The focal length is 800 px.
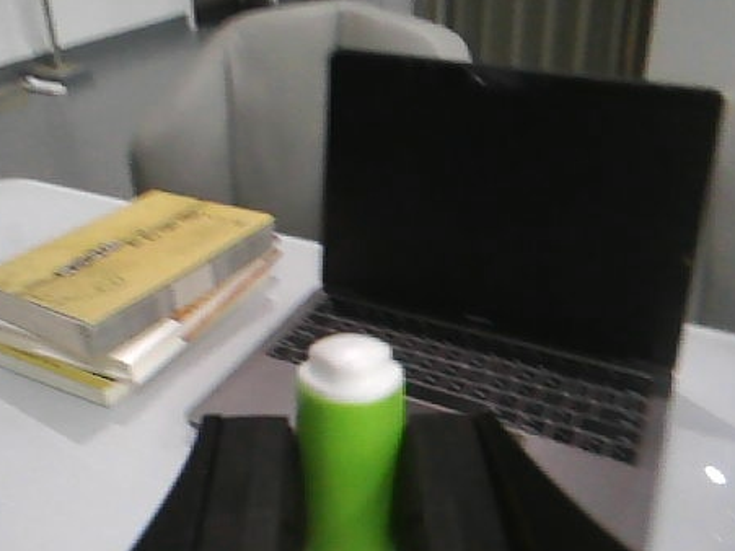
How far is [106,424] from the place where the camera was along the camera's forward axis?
55.8 cm

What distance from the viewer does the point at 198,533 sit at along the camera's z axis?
0.089 meters

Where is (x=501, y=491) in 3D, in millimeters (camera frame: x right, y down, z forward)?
(16, 27, 100)

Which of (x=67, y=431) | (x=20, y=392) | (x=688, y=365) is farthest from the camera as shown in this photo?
(x=688, y=365)

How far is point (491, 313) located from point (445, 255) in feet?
0.196

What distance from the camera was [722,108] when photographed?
54.0 cm

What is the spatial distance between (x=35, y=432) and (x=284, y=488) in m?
0.507

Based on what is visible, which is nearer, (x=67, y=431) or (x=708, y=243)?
(x=67, y=431)

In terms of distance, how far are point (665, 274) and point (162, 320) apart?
0.370 m

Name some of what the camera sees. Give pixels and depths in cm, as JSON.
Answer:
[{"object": "stacked books", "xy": [114, 287], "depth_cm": 58.9}, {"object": "green marker", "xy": [349, 493], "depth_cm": 11.1}]

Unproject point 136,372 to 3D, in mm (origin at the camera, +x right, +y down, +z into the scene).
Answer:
(-166, 69, 571)

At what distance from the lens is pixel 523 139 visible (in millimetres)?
594

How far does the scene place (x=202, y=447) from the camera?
106mm

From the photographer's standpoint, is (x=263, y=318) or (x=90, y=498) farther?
(x=263, y=318)

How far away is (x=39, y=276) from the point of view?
24.04 inches

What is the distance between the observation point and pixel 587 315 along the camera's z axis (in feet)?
2.030

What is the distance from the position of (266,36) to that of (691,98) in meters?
0.642

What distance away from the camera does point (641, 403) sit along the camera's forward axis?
57.1 cm
